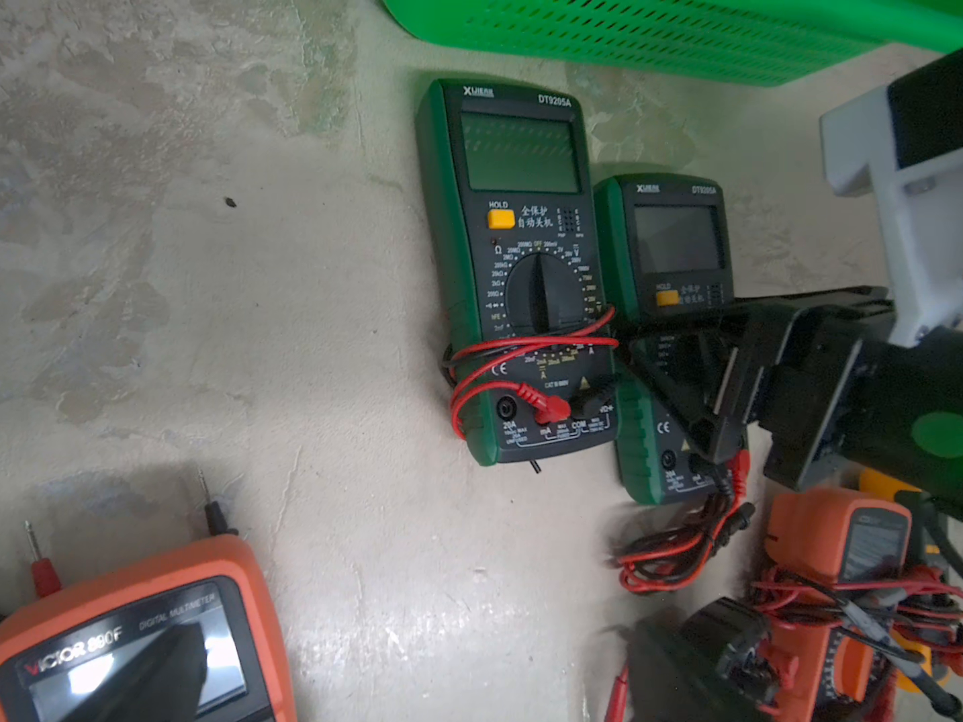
Q1. How far should you strafe to line up with the green multimeter near <501, 136>? Report lengths in mm. No need to be exact.
A1. 36 mm to the right

Q2. up/down in my cam frame to face the basket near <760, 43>
A2. up

Q3. right of the claw: the orange multimeter near <62, 645>? True or false?
A3. false

Q4. Left or right: which way must the jaws travel to line up with the basket?
A4. right

